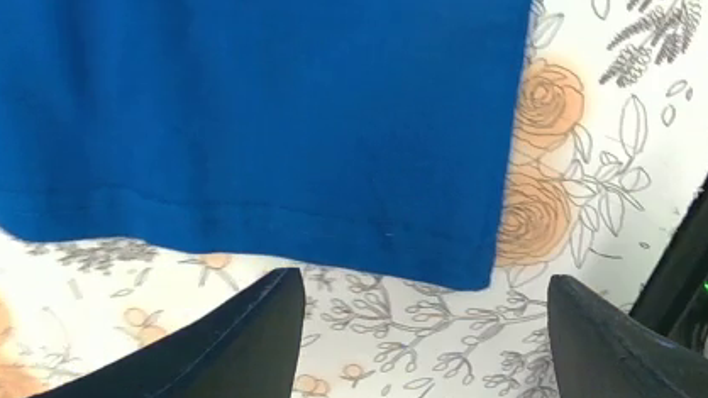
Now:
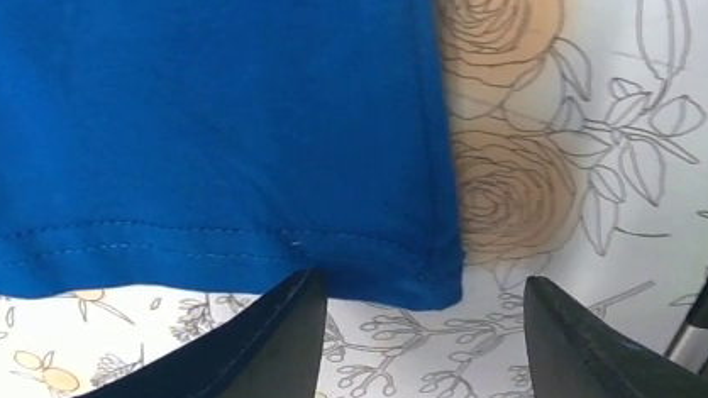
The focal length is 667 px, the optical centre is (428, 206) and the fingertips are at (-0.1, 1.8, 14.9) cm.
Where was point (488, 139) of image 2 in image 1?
[526, 180]
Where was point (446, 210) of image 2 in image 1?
[493, 220]
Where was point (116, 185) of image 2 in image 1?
[283, 178]
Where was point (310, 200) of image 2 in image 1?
[408, 204]
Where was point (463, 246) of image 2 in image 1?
[495, 250]
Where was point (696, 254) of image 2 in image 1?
[636, 273]
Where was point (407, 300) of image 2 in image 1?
[455, 283]
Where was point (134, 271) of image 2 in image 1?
[269, 243]
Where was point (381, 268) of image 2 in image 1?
[442, 258]
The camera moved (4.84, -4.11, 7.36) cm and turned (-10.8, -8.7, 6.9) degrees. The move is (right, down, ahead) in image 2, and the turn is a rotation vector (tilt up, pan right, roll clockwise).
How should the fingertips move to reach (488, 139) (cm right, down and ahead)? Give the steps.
Same point in image 1: (526, 180)
Lens distortion: small
Corrected for the turn = (526, 180) rotated by (10.8, 8.7, -6.9) degrees = (625, 30)
Disparity in x = 625 - 488 = 137 px
Pixels from centre = 625 - 428 = 197 px
Depth = (focal length * move right - pixels from centre * move ahead) / disparity = (667 * 4.84 - 197 * 7.36) / 137 = (3228.28 - 1449.92) / 137 = 1778.36 / 137 = 13.0 cm
Right of the camera = (x - centre x) * depth / focal length = (488 - 428) * 13.0 / 667 = 1.2 cm
Down from the camera = (y - centre y) * depth / focal length = (139 - 206) * 13.0 / 667 = -1.3 cm
Offset = (right, down, depth) - fingertips = (1.2, -1.3, 13.0) - (-0.1, 1.8, 14.9) = (1.3, -3.1, -1.9) cm
Between the fingers? no
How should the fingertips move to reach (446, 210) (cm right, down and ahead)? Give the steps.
Same point in image 1: (493, 220)
Lens distortion: small
Corrected for the turn = (493, 220) rotated by (10.8, 8.7, -6.9) degrees = (593, 77)
Disparity in x = 593 - 446 = 147 px
Pixels from centre = 593 - 428 = 165 px
Depth = (focal length * move right - pixels from centre * move ahead) / disparity = (667 * 4.84 - 165 * 7.36) / 147 = (3228.28 - 1214.4) / 147 = 2013.88 / 147 = 13.7 cm
Right of the camera = (x - centre x) * depth / focal length = (446 - 428) * 13.7 / 667 = 0.4 cm
Down from the camera = (y - centre y) * depth / focal length = (210 - 206) * 13.7 / 667 = 0.1 cm
Offset = (right, down, depth) - fingertips = (0.4, 0.1, 13.7) - (-0.1, 1.8, 14.9) = (0.5, -1.7, -1.2) cm
Between the fingers? no
